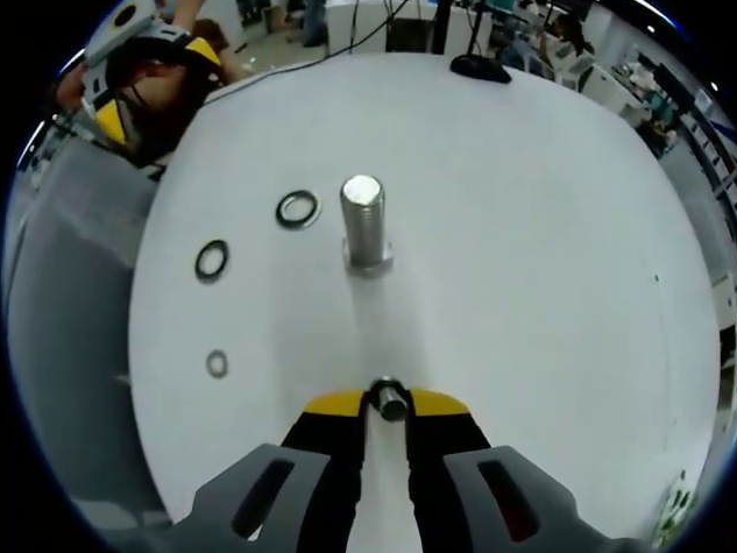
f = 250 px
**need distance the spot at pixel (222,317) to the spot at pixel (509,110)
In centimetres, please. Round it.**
Looks like 39 cm.

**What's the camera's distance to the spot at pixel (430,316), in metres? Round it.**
Maybe 0.15 m.

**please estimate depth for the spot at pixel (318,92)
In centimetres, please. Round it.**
Roughly 25 cm from the viewpoint.

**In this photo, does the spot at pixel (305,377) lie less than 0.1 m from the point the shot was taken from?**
No

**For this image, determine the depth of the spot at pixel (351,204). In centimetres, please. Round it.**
It's about 10 cm away.

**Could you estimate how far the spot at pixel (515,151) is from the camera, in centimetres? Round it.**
It's 20 cm away.

